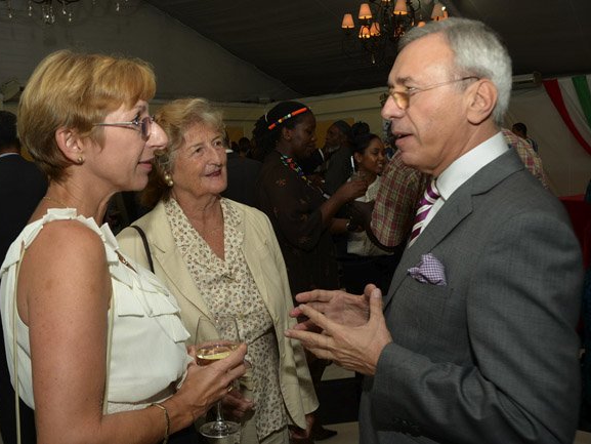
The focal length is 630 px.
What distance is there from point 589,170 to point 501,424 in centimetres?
1126

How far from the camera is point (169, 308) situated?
5.05ft

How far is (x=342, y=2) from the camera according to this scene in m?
10.6

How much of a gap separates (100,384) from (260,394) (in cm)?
113

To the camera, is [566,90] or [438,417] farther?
[566,90]

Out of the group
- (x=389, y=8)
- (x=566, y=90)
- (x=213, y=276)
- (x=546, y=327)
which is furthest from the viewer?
(x=566, y=90)

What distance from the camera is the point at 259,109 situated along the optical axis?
46.0 feet

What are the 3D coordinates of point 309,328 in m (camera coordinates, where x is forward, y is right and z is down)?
(1.79, 0.04, 0.31)

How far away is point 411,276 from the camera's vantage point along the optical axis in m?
1.43

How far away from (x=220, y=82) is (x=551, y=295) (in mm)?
13004

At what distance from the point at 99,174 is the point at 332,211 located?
7.02ft

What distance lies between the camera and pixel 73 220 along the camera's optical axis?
130 cm

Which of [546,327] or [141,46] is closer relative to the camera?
[546,327]

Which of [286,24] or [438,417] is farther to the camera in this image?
[286,24]

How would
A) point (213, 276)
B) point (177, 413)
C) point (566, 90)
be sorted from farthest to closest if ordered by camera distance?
1. point (566, 90)
2. point (213, 276)
3. point (177, 413)

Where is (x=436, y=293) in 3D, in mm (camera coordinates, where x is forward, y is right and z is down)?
(1345, 303, 154)

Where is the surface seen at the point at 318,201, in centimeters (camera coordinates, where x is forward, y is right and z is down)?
(356, 13, -12)

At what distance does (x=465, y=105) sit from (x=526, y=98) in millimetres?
11067

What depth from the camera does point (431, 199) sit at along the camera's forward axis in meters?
1.64

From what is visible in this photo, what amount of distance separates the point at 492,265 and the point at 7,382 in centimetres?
266

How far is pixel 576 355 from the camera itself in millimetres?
1244

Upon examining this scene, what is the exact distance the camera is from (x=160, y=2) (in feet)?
39.4

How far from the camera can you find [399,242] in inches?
123
